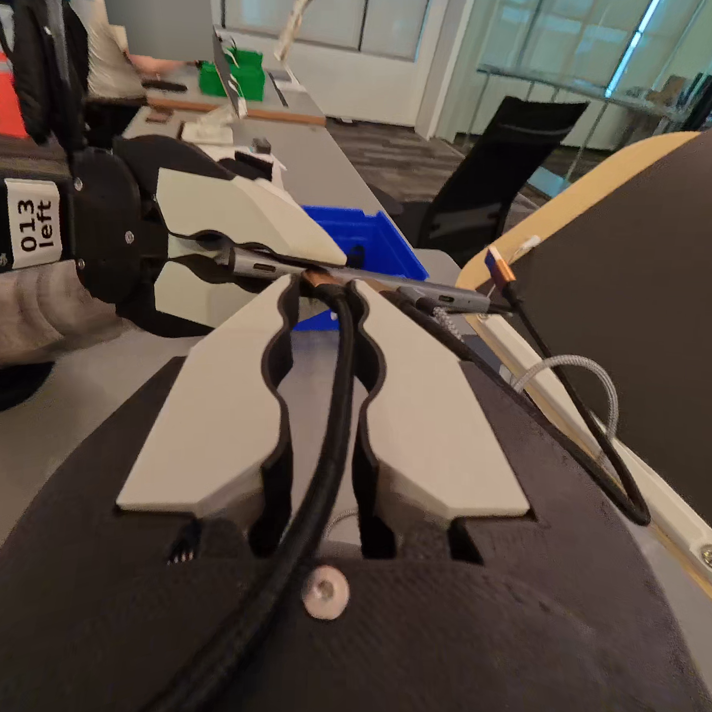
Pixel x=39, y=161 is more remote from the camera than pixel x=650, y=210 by 2.08 meters.
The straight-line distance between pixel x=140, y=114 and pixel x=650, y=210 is 1.67 meters.
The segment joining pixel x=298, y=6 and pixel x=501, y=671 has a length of 2.59 meters.
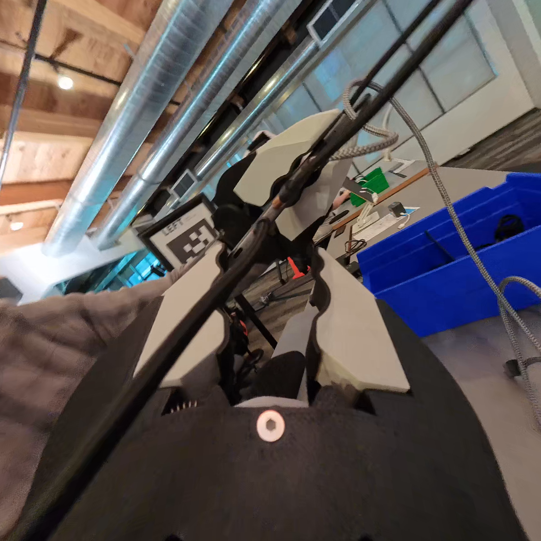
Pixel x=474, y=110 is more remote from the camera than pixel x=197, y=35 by 1.48 meters.
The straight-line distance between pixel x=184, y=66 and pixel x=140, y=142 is 1.10 meters.
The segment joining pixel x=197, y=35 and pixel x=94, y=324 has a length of 2.97 meters.
